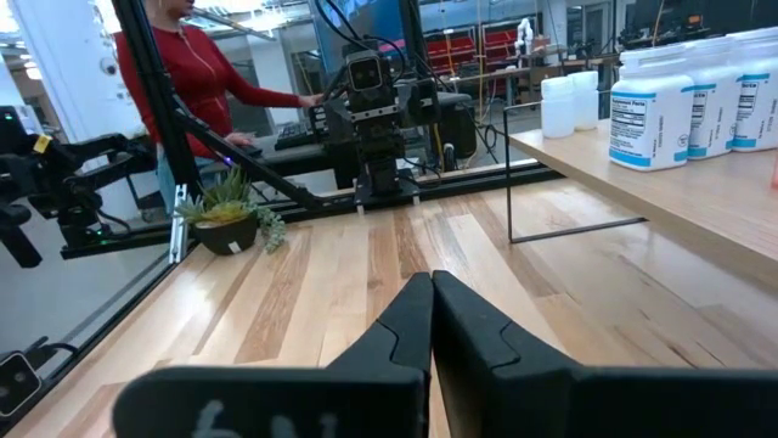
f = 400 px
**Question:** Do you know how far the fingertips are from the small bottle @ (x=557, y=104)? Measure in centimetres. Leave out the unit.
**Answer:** 38.4

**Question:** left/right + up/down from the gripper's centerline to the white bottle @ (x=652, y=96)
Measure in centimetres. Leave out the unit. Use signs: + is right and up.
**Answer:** [16.8, 4.2]

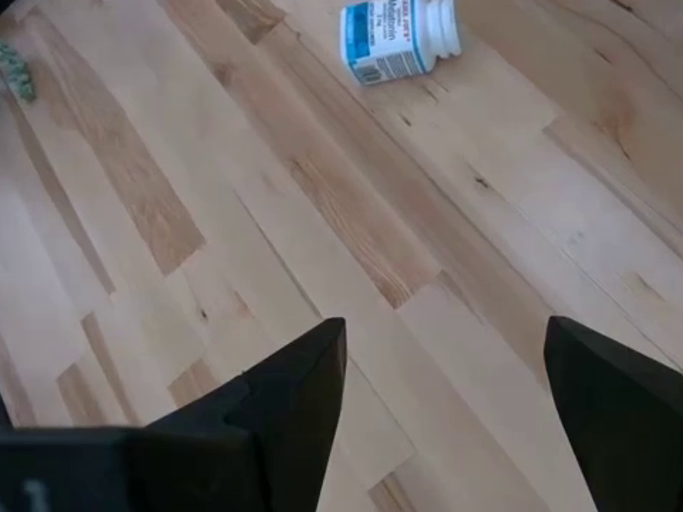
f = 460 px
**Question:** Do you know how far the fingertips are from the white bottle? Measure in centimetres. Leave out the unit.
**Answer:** 27.3

